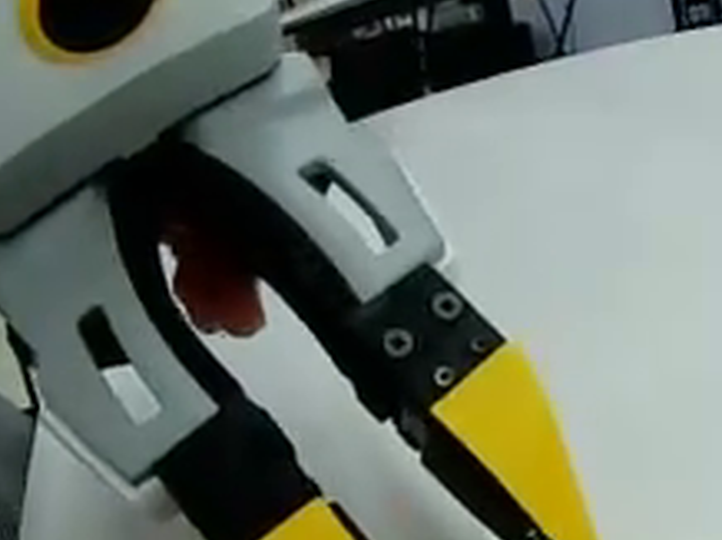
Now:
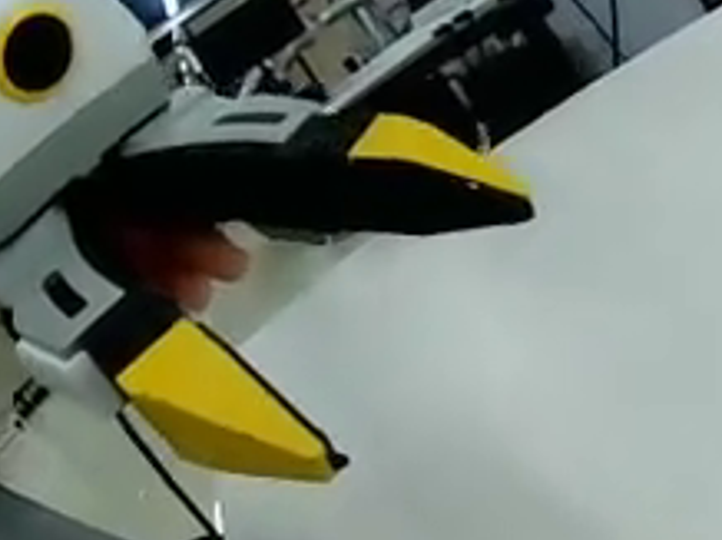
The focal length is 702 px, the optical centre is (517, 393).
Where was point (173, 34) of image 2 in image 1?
out of view
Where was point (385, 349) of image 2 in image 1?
hidden
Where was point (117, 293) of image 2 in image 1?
moved
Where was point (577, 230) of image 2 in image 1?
[458, 190]
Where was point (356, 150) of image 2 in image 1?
moved
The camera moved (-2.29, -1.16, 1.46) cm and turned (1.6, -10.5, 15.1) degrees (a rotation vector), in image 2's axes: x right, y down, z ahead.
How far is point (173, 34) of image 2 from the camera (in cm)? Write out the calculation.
Same point in image 1: out of view, so can't triangulate
Depth by eye ≈ 414.9 cm
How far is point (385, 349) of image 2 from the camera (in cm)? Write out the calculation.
Same point in image 1: hidden, so can't triangulate
Depth by eye ≈ 37.6 cm
